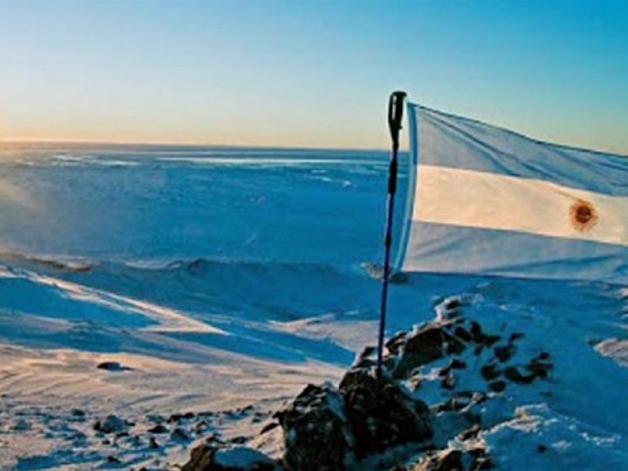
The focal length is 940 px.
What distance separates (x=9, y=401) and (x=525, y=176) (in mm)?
7405

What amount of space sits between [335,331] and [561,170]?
2142 cm

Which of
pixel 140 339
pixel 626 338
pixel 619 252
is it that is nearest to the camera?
pixel 619 252

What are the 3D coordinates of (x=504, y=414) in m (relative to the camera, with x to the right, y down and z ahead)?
(1.66, 1.57, 8.32)

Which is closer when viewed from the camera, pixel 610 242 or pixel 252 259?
pixel 610 242

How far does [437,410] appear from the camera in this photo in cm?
854

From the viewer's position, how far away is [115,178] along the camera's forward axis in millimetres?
76425

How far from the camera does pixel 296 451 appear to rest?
727 cm

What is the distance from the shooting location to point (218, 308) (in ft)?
109

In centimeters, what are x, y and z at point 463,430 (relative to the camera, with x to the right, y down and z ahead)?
(127, 166, 808)

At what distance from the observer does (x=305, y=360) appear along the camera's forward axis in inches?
840

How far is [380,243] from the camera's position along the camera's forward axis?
167 feet

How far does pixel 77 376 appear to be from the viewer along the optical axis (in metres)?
14.0

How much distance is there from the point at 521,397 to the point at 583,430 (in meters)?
2.21

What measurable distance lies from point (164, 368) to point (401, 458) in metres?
9.08

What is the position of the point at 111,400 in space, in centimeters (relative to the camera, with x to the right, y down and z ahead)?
(-262, 213, 1211)

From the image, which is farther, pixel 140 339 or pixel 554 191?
pixel 140 339

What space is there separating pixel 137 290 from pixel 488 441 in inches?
1102

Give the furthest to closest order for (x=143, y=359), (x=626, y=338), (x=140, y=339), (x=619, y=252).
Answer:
(x=626, y=338)
(x=140, y=339)
(x=143, y=359)
(x=619, y=252)

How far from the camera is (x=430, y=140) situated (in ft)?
24.8

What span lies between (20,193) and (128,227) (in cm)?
1538

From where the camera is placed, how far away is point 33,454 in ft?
28.4

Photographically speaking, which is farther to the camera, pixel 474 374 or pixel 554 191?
pixel 474 374
